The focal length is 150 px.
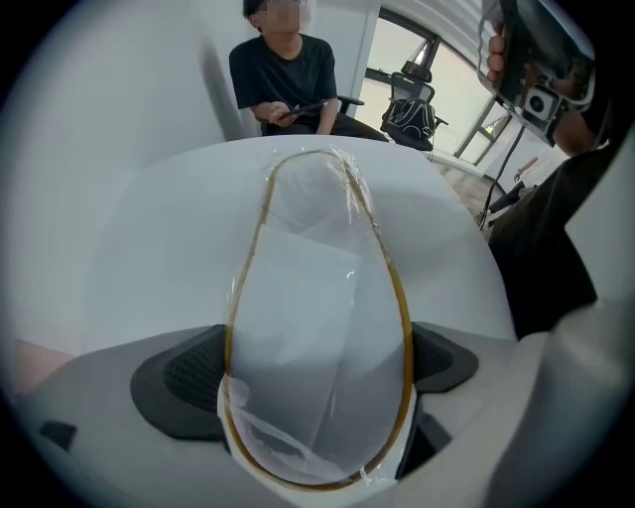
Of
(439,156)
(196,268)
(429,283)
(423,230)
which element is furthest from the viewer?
(439,156)

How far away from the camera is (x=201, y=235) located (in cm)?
12.4

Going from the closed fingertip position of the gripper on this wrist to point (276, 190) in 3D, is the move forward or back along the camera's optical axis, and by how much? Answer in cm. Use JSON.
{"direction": "forward", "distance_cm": 4.5}

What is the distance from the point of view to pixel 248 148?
0.201 meters

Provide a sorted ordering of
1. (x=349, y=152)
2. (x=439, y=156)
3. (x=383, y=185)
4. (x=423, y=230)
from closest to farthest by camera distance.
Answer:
1. (x=423, y=230)
2. (x=383, y=185)
3. (x=349, y=152)
4. (x=439, y=156)

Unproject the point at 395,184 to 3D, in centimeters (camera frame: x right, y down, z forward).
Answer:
(11.0, -10.1, 19.0)

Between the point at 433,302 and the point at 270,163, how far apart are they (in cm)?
25.6

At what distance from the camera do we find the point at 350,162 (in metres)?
0.200

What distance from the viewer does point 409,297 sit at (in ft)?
0.414

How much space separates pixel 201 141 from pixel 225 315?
0.672 m

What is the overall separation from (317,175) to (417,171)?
0.186 metres

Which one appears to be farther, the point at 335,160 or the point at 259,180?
the point at 335,160

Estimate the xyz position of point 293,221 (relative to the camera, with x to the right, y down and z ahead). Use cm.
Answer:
(-2.4, -3.1, 14.0)

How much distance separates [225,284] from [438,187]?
1.064 ft

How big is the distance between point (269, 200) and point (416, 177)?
23.2 centimetres

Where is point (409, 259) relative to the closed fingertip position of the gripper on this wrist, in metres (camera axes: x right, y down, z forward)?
(0.087, -0.048, 0.033)

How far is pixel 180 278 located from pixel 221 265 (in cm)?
4.4

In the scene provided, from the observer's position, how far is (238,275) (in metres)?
0.110

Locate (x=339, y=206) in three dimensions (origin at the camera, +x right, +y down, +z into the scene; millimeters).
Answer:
(22, -50, 153)

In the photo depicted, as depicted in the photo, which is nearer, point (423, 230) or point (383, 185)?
point (423, 230)

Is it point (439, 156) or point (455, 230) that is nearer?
point (455, 230)

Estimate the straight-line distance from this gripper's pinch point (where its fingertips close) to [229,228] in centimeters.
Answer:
12.2

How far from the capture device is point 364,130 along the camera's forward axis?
0.657 meters

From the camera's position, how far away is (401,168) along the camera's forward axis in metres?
0.211

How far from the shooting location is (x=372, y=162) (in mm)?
208

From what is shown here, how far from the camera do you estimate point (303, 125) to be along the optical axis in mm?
630

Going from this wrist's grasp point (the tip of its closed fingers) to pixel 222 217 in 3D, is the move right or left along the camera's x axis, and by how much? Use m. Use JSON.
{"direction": "left", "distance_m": 0.104}
